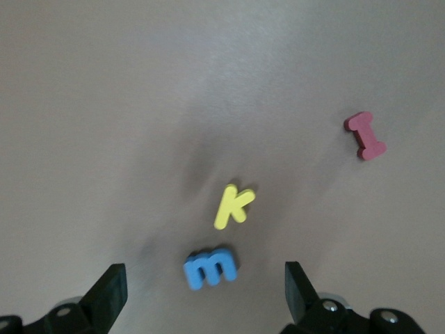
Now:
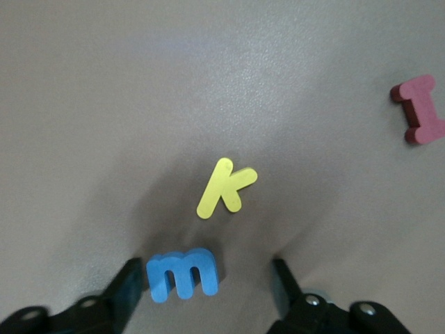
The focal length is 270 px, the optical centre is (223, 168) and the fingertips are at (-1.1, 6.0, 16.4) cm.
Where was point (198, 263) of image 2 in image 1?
[220, 260]
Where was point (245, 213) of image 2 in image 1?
[249, 222]
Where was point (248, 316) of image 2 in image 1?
[259, 291]
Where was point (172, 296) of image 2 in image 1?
[204, 284]
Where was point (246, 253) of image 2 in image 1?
[253, 249]
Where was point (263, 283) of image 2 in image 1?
[267, 268]
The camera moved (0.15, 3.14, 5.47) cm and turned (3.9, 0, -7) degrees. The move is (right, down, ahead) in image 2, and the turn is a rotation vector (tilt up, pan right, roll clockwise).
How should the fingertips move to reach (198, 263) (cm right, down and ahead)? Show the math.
In image 1: (220, 260)
Lens distortion: small
Corrected for the turn = (220, 260) rotated by (-3.9, 0, 7) degrees = (207, 280)
Parallax in y = 280 − 263 = 17 px
Pixels from centre = 280 − 168 = 112 px
Depth = (focal length × move down − pixels from centre × move ahead) ÷ parallax = (270 × 3.14 − 112 × 5.47) ÷ 17 = (847.8 − 612.64) ÷ 17 = 235.16 ÷ 17 = 13.8 cm
Right of the camera = (x − centre x) × depth ÷ focal length = (198 − 223) × 13.8 ÷ 270 = -1.3 cm
Down from the camera = (y − centre y) × depth ÷ focal length = (263 − 168) × 13.8 ÷ 270 = 4.9 cm
Offset = (right, down, depth) − fingertips = (-1.3, 4.9, 13.8) − (-1.1, 6.0, 16.4) = (-0.2, -1.1, -2.6) cm
Would closing now pinch that exact spot? maybe
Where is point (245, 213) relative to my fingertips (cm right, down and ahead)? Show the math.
In image 1: (249, 222)
Lens distortion: small
Corrected for the turn = (249, 222) rotated by (-3.9, 0, 7) degrees = (241, 244)
Parallax in y = 244 − 213 = 31 px
Pixels from centre = 244 − 168 = 76 px
Depth = (focal length × move down − pixels from centre × move ahead) ÷ parallax = (270 × 3.14 − 76 × 5.47) ÷ 31 = (847.8 − 415.72) ÷ 31 = 432.08 ÷ 31 = 13.9 cm
Right of the camera = (x − centre x) × depth ÷ focal length = (245 − 223) × 13.9 ÷ 270 = 1.1 cm
Down from the camera = (y − centre y) × depth ÷ focal length = (213 − 168) × 13.9 ÷ 270 = 2.3 cm
Offset = (right, down, depth) − fingertips = (1.1, 2.3, 13.9) − (-1.1, 6.0, 16.4) = (2.2, -3.7, -2.5) cm
Would closing now pinch that exact spot? no
